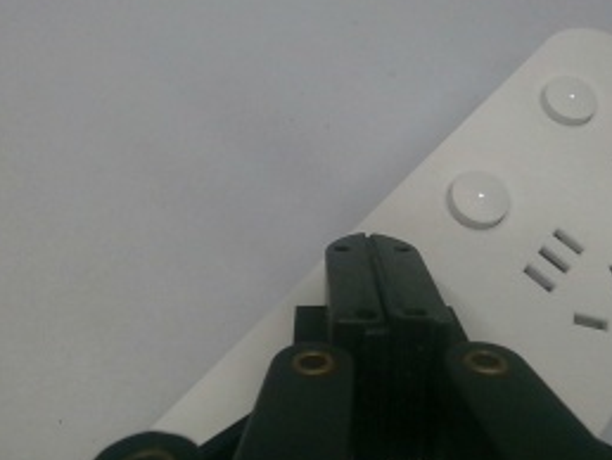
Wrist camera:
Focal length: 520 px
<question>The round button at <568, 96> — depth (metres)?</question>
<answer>0.133</answer>
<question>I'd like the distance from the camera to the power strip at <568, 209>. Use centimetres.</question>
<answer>12.2</answer>
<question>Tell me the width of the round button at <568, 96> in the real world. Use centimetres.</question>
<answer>1.4</answer>
